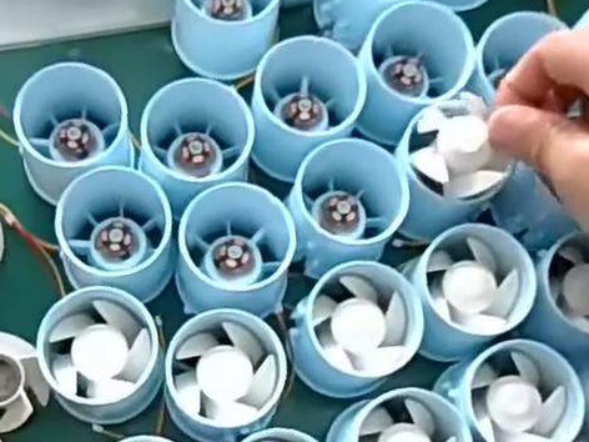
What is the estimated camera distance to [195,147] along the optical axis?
1.369 ft

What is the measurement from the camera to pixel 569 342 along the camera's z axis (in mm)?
399

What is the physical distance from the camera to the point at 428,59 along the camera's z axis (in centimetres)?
46.2

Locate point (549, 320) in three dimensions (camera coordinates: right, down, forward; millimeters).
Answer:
(114, 45, 397)

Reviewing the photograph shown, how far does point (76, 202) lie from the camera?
414 mm

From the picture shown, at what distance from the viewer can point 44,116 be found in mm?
428

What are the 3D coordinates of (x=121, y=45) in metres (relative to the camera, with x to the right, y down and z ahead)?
(-0.093, -0.092, 0.463)

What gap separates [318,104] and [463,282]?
113mm

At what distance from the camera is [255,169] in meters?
0.45

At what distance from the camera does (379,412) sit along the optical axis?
387 mm

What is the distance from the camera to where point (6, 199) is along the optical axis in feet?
1.40

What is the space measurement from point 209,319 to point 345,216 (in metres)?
0.09

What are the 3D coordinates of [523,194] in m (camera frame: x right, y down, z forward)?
(0.109, -0.012, 0.430)

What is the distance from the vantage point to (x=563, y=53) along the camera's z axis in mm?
369

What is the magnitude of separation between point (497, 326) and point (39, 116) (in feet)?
0.79
